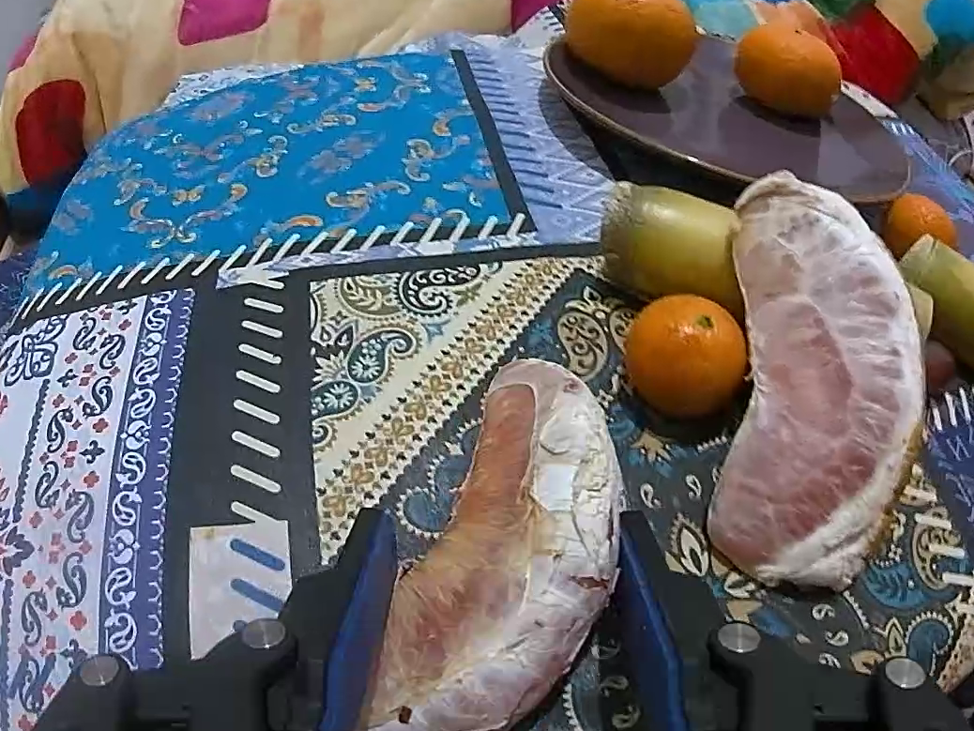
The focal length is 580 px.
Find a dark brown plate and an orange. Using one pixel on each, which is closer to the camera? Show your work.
Dark brown plate: at (698, 120), depth ≈ 25.4 cm
Orange: at (682, 349), depth ≈ 13.9 cm
Depths: 13.9 < 25.4
Closer to the camera: orange
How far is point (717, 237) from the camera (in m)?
0.16
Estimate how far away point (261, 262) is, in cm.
18.2
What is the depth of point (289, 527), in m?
0.13
